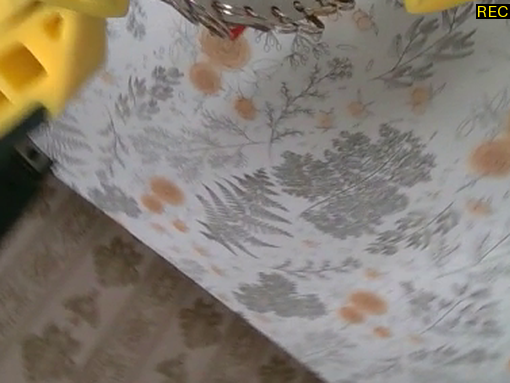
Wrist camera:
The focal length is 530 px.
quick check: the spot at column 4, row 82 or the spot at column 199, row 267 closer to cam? The spot at column 4, row 82
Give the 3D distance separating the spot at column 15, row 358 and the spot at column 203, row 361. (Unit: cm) 23.3 centimetres
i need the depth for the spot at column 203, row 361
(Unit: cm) 71.3 centimetres
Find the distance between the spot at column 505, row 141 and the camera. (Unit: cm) 33.2 centimetres
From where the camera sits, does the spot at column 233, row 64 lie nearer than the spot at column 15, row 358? Yes
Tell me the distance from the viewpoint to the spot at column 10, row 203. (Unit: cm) 18.7 centimetres
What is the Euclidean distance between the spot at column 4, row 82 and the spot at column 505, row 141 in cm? 29.8 centimetres
